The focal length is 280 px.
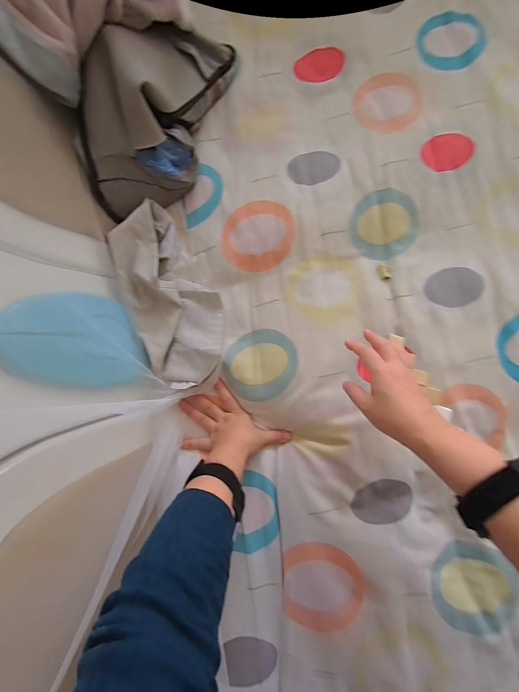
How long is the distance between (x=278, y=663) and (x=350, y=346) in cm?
47.2

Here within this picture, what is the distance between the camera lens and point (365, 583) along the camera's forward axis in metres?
0.388

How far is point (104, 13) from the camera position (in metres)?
0.380

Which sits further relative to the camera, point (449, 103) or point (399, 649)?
point (449, 103)

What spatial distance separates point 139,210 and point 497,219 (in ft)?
1.958

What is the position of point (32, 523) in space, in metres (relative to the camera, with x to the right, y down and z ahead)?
(-0.239, 0.186, 0.295)

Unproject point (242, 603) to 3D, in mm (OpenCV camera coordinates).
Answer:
(-25, 379, 412)

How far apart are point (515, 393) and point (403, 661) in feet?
1.352

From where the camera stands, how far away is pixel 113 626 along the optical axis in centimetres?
17.9

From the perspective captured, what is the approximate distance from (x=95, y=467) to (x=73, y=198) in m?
0.383

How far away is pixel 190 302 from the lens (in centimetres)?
47.4

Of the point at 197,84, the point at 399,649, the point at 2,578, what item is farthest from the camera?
the point at 197,84

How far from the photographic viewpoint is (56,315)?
1.111ft

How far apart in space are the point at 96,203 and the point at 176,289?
0.178 metres

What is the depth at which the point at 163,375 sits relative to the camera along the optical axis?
0.456m

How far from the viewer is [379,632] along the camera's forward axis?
15.00 inches

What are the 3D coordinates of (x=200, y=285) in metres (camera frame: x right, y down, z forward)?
(-0.101, -0.104, 0.479)

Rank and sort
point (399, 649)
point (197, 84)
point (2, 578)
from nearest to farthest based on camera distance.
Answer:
point (2, 578) → point (399, 649) → point (197, 84)

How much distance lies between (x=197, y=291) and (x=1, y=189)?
0.858ft

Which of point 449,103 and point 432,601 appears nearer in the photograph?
point 432,601

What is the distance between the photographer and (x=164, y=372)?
0.456 m

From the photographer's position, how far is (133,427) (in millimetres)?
422

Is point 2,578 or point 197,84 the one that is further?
point 197,84
